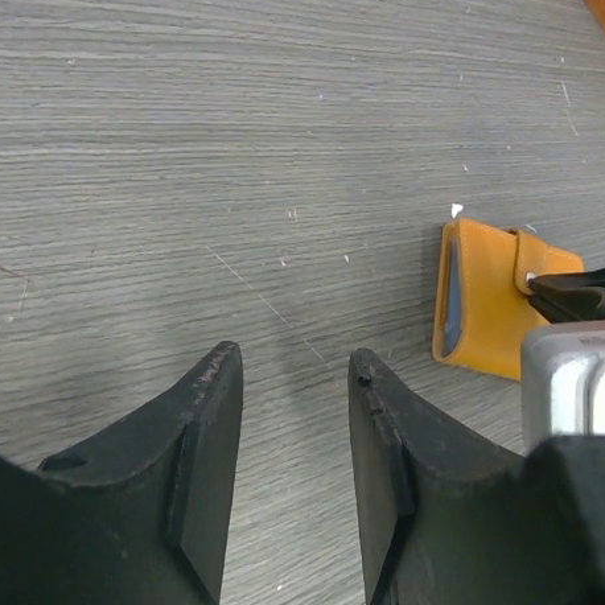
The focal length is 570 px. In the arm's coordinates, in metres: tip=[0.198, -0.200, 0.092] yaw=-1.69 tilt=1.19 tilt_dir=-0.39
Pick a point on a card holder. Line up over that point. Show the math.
Card holder: pixel (490, 258)
Going straight down, the gripper lands at: (179, 380)
Offset right in the picture ≈ 0.153 m
Offset up in the picture ≈ 0.067 m
Picture right, in the arm's axes = (cos(yaw), sin(yaw)) = (cos(-1.69), sin(-1.69)) = (-0.119, -0.993)
Picture up, in the arm's axes = (-sin(yaw), cos(yaw)) = (0.993, -0.119)
Move = offset right × picture right + offset up × picture up = 0.153 × (-0.119, -0.993) + 0.067 × (0.993, -0.119) = (0.048, -0.160) m
New position = tip + move = (0.198, -0.200) + (0.048, -0.160) = (0.246, -0.360) m
Distance to move = √(0.048² + (-0.160)²) = 0.167 m
Lined up before moving (within 0.02 m)? 0.167 ≥ 0.02, so no
